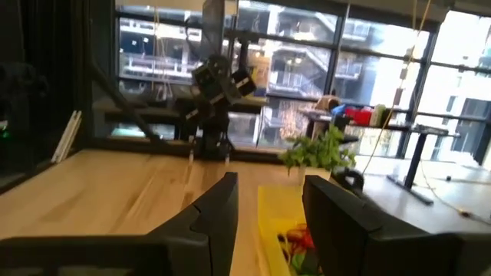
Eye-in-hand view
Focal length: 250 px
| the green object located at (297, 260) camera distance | 14.0 in |
